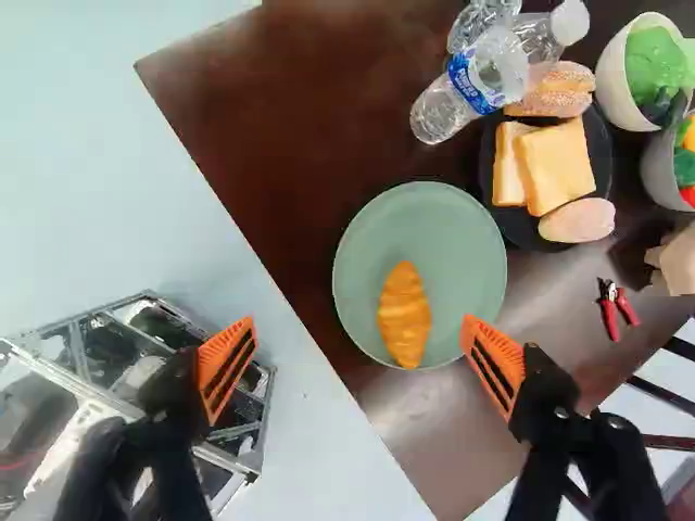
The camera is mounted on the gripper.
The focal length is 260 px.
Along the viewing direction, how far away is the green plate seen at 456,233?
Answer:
Its depth is about 37.3 centimetres.
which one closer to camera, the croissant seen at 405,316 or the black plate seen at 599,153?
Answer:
The croissant is closest.
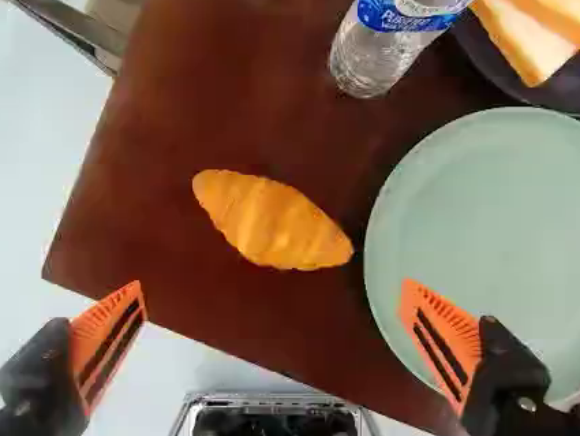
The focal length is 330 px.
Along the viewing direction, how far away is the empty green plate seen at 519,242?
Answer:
Its depth is about 30.4 centimetres.
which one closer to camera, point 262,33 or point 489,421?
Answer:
Point 489,421 is closest.
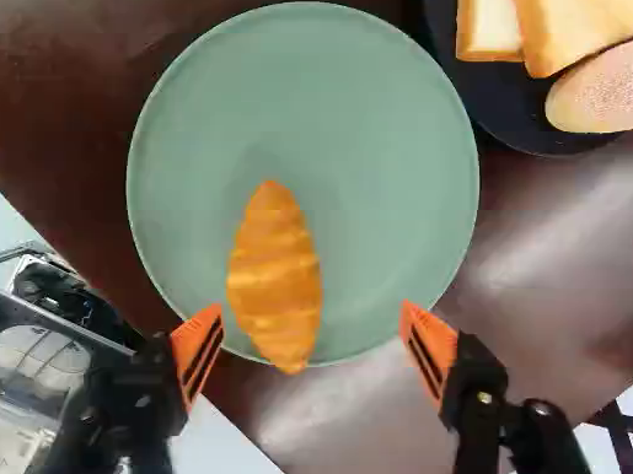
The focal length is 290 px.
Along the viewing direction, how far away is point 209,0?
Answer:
Its depth is about 20.1 centimetres.
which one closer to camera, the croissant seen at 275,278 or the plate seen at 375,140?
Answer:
The croissant is closest.
